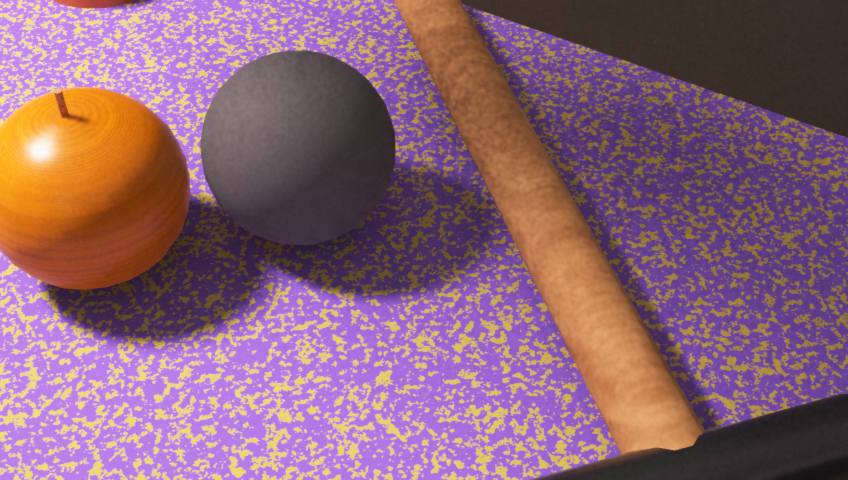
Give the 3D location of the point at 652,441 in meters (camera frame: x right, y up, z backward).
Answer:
(0.065, -0.057, -0.342)

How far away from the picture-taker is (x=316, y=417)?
1.240ft

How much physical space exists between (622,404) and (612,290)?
0.042 m

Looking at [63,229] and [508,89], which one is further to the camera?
[508,89]

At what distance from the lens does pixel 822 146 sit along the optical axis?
18.23 inches

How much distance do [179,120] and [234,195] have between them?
0.319ft

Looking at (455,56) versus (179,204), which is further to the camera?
(455,56)

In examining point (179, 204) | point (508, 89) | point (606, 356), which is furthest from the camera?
point (508, 89)

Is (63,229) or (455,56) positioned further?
(455,56)

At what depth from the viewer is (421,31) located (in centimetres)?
48.5

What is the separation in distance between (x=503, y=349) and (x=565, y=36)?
46.5 cm

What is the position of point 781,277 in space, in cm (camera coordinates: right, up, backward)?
(12.3, -1.3, -41.6)

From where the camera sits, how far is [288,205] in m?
0.390

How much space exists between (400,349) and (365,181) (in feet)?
0.185

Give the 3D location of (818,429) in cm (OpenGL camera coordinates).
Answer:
(11.1, -5.3, -34.1)

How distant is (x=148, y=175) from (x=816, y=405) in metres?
0.215

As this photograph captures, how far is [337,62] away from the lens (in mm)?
404

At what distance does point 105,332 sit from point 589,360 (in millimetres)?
161

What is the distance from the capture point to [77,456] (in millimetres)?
369

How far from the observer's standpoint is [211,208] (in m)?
0.444

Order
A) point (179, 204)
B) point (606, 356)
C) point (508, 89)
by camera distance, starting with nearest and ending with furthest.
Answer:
point (606, 356), point (179, 204), point (508, 89)

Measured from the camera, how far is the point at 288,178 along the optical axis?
38.5cm

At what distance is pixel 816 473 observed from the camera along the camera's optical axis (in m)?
0.337
